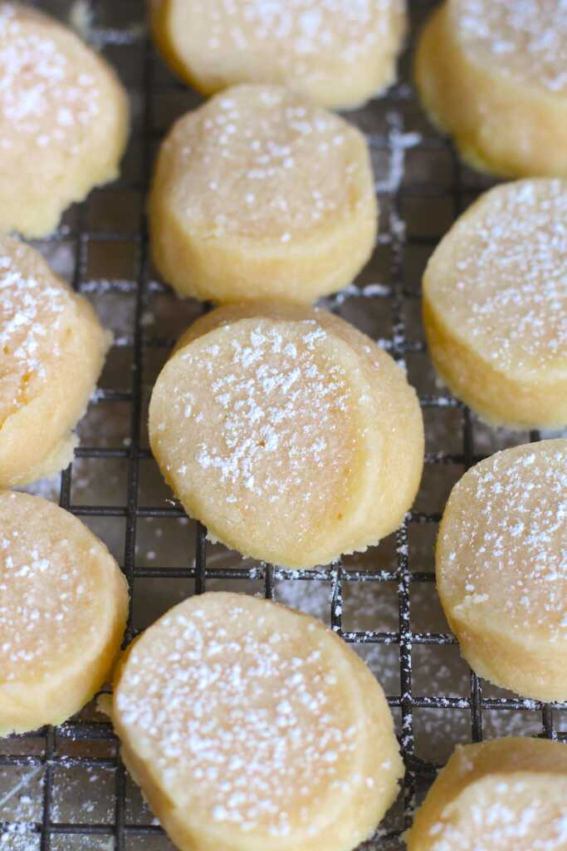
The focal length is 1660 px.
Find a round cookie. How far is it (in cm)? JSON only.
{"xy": [287, 433], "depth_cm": 26.6}
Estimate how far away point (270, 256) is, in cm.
28.2
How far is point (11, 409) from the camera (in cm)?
26.7
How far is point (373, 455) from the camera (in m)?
0.262
